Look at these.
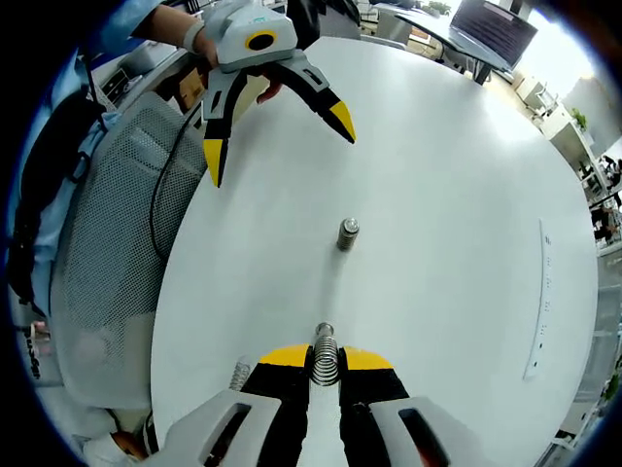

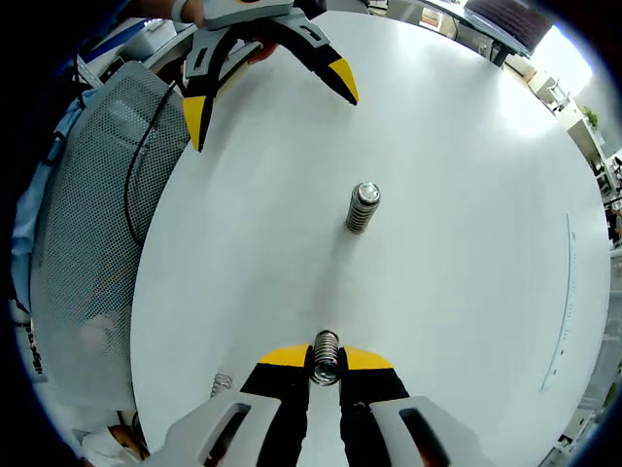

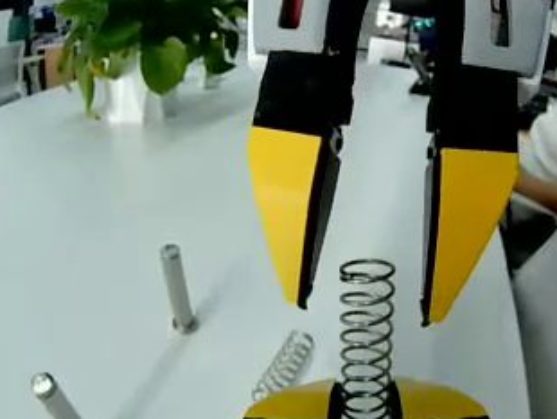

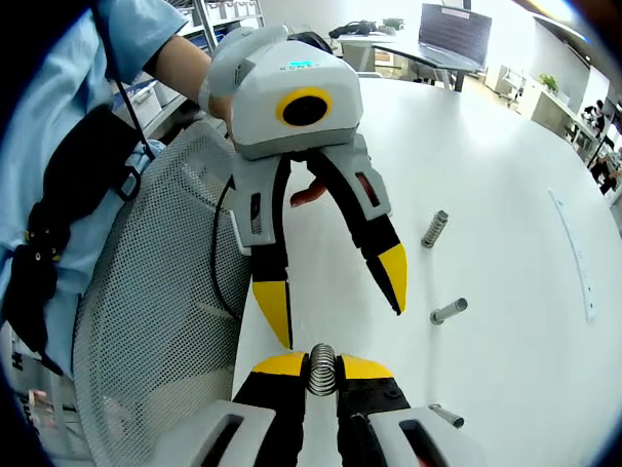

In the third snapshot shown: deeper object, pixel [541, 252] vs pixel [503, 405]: pixel [541, 252]
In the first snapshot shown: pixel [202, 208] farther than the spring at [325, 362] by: 13.5 centimeters
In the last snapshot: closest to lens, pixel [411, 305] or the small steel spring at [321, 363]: the small steel spring at [321, 363]
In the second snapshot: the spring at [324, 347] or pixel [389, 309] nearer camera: the spring at [324, 347]
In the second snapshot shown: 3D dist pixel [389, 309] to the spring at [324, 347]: 6.7 centimeters
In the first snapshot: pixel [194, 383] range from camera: 17.9 centimeters
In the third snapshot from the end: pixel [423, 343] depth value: 13.9 centimeters
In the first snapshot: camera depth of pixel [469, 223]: 21.9 centimeters
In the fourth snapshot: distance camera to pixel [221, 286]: 25.5 centimeters
